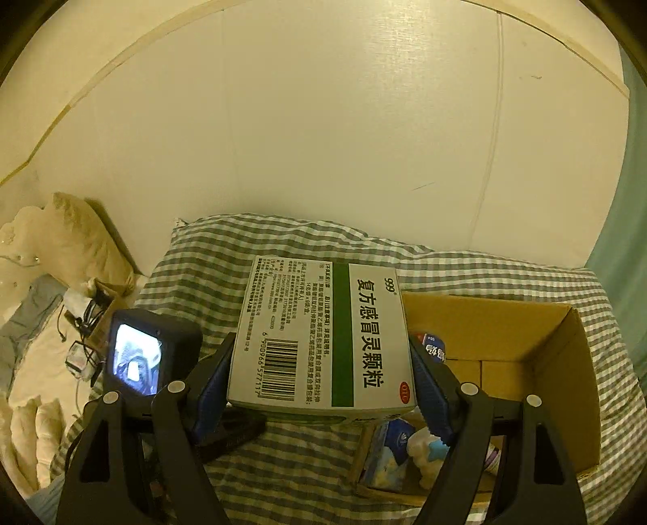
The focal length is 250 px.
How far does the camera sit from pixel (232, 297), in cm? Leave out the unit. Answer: 33
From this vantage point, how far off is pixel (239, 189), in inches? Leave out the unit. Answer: 15
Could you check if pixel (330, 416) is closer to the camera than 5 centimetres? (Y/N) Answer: N
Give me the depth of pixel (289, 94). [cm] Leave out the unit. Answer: 28
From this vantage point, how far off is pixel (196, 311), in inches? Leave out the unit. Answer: 12
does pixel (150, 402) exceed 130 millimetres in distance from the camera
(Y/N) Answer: N
